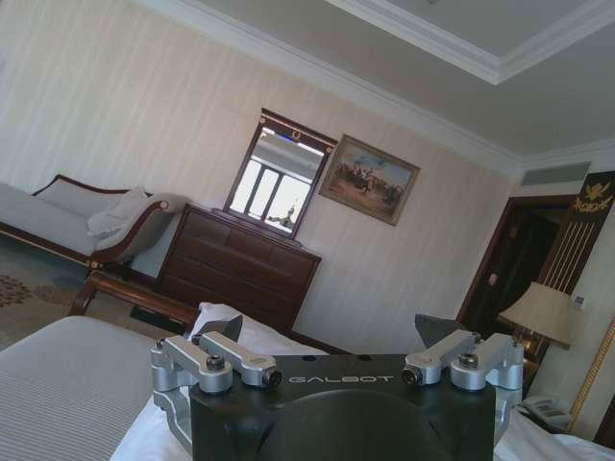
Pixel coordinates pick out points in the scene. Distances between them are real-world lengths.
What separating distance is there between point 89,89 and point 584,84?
3.658 metres

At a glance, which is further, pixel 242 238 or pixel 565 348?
pixel 242 238

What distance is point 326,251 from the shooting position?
11.634ft

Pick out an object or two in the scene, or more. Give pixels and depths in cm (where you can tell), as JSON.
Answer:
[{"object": "dark dresser", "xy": [240, 274], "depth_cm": 301.7}, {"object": "framed painting", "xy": [368, 180], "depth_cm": 352.8}, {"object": "mirror", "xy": [277, 173]}]

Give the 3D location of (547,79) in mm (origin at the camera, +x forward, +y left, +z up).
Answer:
(2325, -1472, 968)

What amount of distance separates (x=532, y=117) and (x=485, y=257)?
1.337 m

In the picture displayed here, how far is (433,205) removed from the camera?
361.5 cm

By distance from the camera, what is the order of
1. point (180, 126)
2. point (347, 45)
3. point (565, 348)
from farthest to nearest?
point (180, 126)
point (347, 45)
point (565, 348)

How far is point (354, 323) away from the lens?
11.884 ft

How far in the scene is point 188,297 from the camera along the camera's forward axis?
2.991 m

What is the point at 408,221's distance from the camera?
360.3 centimetres

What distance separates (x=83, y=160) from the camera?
128.26 inches

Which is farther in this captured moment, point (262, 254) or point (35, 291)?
point (262, 254)

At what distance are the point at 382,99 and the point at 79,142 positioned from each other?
106.64 inches

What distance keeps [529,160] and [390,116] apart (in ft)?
4.478

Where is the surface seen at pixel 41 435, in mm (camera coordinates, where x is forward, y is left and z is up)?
(821, 583, -437)

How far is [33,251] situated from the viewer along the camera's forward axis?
2991 millimetres

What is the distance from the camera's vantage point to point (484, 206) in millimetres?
3665
